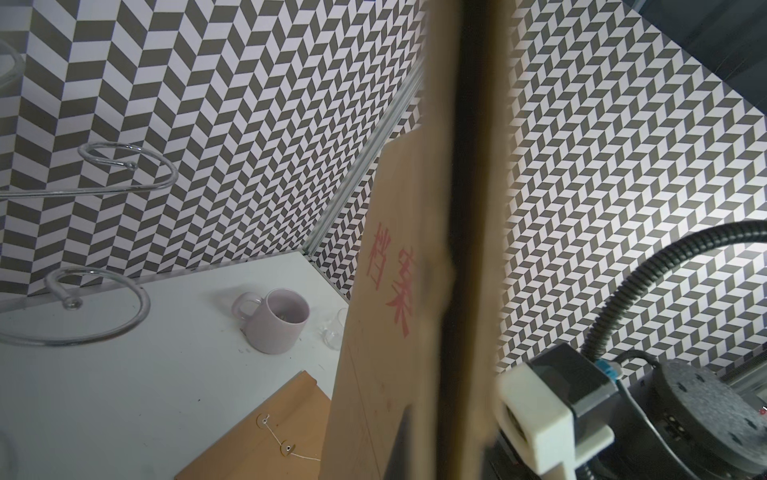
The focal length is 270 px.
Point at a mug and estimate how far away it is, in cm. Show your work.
Location: (275, 324)
Edge pixels: (263, 297), (291, 347)
Span in the image = sqrt((291 - 263)^2 + (347 - 297)^2) = 57 px
Real span ≈ 11.3 cm
Distance from the camera = focal length * real span / span in the image = 270 * 11.3 / 57 = 53.5 cm
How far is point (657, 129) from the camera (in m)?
0.574
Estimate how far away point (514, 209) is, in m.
0.684
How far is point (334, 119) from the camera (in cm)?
59.6
